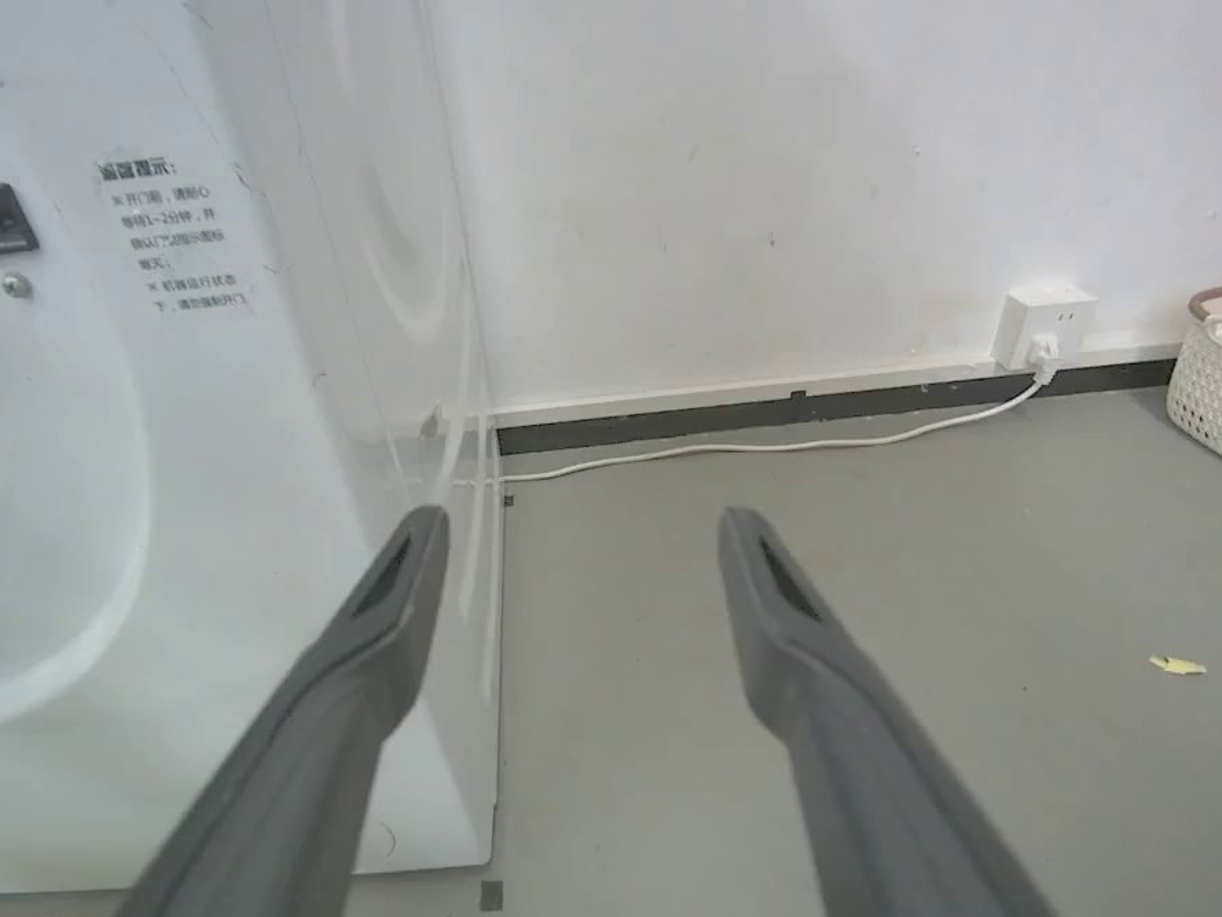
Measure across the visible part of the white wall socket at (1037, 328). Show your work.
True size ≈ 11.1 cm
Edges: (998, 328), (1092, 328)
Size in the image = 1092 − 998 = 94 px
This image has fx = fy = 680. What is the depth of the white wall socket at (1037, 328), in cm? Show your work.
Distance = focal length × true size ÷ size in the image = 680 × 11.1 ÷ 94 = 80.3 cm
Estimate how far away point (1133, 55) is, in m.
0.661
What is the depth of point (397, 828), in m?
0.437
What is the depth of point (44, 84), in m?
0.177
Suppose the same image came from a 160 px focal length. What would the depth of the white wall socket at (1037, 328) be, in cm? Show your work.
Distance = focal length × true size ÷ size in the image = 160 × 11.1 ÷ 94 = 18.9 cm
